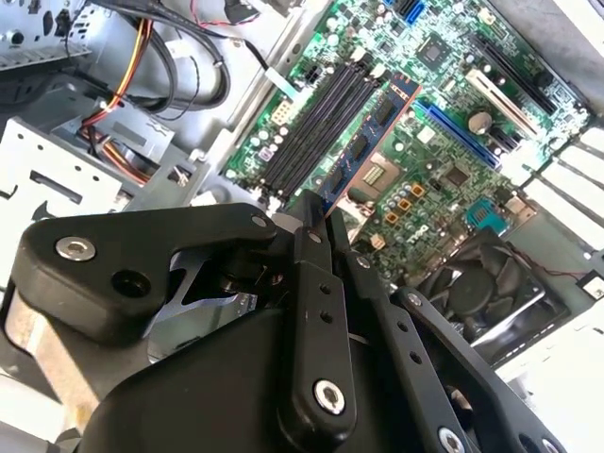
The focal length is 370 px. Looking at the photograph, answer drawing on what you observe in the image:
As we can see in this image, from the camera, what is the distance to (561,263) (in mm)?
285

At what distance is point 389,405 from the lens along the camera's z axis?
74 mm

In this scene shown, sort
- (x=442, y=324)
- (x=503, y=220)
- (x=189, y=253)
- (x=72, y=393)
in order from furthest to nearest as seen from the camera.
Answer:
(x=503, y=220), (x=442, y=324), (x=189, y=253), (x=72, y=393)

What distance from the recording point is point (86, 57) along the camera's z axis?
30.5 cm

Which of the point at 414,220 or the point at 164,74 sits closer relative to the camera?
the point at 164,74

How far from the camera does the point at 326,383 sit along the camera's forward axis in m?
0.066

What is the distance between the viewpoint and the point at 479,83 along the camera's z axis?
30.5cm

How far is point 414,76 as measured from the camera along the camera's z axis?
314mm

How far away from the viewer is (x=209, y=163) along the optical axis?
1.153ft

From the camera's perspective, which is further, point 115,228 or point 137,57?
point 137,57

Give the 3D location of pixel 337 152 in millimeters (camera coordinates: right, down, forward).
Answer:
(34, -68, 348)

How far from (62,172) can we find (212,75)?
0.167 m

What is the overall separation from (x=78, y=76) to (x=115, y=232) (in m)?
0.257

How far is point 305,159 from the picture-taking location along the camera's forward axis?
0.347 m

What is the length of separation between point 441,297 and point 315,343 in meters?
0.289

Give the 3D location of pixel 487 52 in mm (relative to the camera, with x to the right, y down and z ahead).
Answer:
(150, -140, 297)

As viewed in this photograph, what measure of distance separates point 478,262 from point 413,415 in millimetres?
284
